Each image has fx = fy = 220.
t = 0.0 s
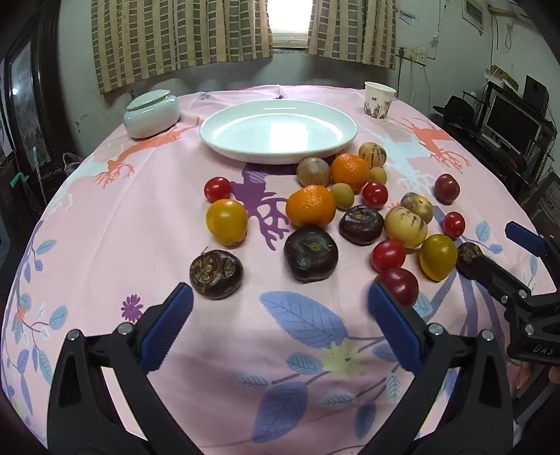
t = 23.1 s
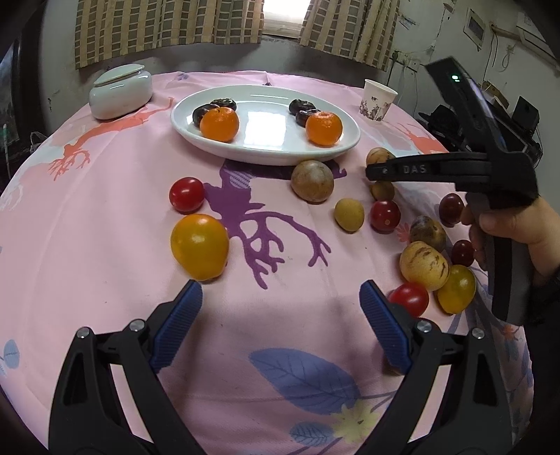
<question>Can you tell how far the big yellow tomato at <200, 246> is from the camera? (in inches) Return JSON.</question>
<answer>{"answer_in": 4.6}</answer>
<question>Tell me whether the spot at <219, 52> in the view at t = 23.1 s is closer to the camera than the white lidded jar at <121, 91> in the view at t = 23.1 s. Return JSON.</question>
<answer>{"answer": false}</answer>
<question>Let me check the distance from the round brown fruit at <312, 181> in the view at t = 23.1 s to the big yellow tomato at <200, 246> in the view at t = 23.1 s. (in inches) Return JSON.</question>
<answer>{"answer_in": 4.3}</answer>
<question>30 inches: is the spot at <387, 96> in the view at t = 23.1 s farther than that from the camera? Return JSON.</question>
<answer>{"answer": false}</answer>
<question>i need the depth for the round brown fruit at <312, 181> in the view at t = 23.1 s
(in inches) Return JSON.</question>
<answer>{"answer_in": 7.1}</answer>
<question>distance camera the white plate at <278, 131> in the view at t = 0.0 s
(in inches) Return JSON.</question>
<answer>{"answer_in": 13.7}</answer>
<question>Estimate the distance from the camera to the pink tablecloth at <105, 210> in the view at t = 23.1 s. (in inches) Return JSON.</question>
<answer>{"answer_in": 5.9}</answer>
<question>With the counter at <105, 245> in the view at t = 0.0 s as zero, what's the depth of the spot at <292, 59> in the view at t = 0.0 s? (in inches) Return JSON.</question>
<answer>{"answer_in": 25.7}</answer>
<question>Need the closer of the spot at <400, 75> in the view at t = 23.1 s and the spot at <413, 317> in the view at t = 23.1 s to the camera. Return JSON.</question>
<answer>{"answer": "spot at <413, 317> in the view at t = 23.1 s"}</answer>
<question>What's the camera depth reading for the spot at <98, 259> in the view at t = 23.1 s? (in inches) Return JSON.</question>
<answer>{"answer_in": 4.8}</answer>
